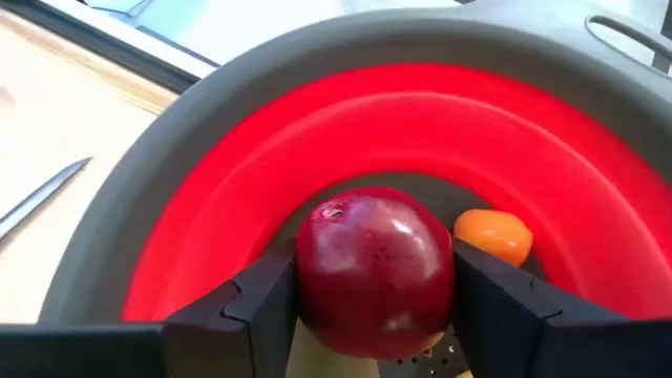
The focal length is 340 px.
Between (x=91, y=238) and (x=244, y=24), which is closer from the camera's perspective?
(x=91, y=238)

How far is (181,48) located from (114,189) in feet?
1.081

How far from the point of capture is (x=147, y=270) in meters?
0.096

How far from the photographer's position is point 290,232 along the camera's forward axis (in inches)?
5.90

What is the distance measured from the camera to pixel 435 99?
129 millimetres

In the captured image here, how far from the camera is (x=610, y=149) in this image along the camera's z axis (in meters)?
0.114

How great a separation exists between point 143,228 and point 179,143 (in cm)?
2.5

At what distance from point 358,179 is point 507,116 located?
0.066 meters

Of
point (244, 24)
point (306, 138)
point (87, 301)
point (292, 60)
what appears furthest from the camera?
point (244, 24)

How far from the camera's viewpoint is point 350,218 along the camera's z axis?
0.291 ft

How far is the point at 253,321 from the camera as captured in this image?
0.060 m

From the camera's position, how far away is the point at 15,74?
0.337m

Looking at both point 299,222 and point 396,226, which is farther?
point 299,222

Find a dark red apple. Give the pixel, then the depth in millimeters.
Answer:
(373, 267), 82 millimeters

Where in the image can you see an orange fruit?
(494,236)

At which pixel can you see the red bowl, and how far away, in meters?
(316,138), 0.131 meters

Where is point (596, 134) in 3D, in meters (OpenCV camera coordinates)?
(0.087, -0.019, 0.115)

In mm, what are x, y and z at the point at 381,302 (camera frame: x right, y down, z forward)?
(9, 27, 82)

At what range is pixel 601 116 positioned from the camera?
111mm

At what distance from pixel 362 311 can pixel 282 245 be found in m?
0.029
